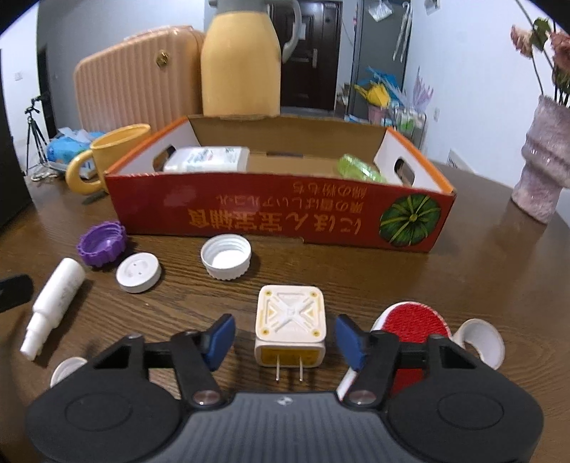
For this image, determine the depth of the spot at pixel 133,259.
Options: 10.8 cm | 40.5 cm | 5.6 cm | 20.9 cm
20.9 cm
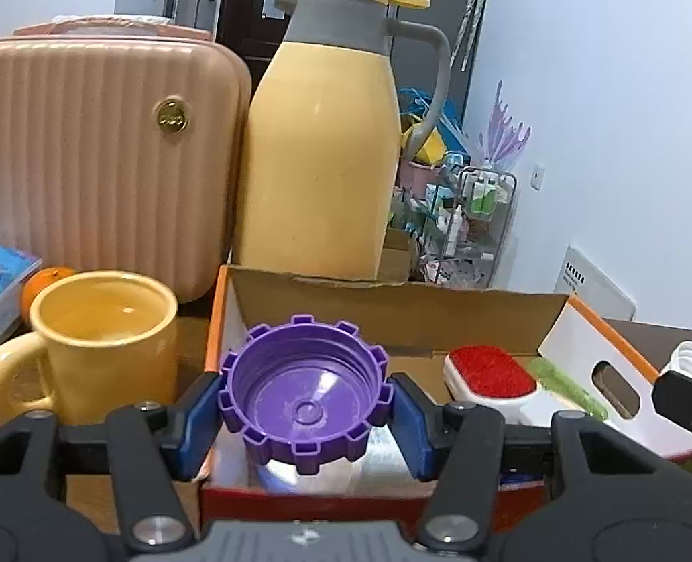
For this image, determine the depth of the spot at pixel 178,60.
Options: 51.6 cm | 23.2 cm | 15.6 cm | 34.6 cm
34.6 cm
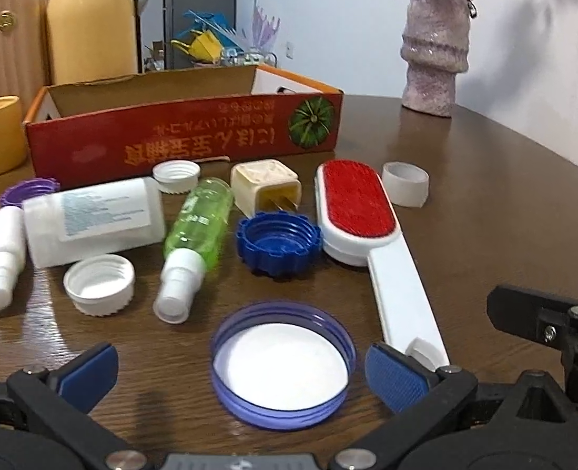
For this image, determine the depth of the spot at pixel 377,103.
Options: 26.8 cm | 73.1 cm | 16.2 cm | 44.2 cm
73.1 cm
